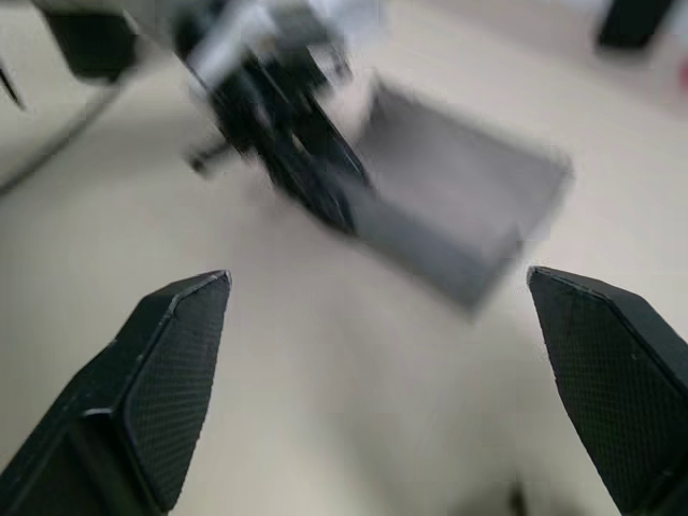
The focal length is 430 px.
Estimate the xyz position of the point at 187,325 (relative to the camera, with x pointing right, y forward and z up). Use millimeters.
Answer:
(-27, 76, -12)

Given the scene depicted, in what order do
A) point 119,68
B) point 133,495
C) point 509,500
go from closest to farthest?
point 133,495, point 509,500, point 119,68

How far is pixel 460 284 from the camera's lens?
0.721ft

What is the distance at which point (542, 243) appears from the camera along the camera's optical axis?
10.02 inches

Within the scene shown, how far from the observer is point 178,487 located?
0.231 ft

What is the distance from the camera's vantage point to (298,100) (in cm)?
21.5

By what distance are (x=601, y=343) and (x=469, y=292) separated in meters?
0.146

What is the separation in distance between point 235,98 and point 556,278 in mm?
167

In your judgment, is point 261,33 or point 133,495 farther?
point 261,33

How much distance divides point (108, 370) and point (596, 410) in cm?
8.0

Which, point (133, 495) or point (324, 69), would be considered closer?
point (133, 495)

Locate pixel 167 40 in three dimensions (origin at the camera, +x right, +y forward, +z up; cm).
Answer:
(-8.3, 20.5, 10.5)

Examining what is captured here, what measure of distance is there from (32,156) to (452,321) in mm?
315

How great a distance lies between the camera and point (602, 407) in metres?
0.073

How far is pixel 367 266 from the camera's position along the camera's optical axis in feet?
0.794

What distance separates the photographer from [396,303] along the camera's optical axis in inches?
8.89

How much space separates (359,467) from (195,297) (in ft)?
0.404

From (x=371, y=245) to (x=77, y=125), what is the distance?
0.262 meters

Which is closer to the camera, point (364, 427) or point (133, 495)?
point (133, 495)

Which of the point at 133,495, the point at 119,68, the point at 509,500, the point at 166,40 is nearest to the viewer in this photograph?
the point at 133,495

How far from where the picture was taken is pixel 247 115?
0.210 m

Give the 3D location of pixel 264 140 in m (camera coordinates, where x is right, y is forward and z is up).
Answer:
(-0.038, 0.223, 0.061)

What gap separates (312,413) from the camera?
0.607ft
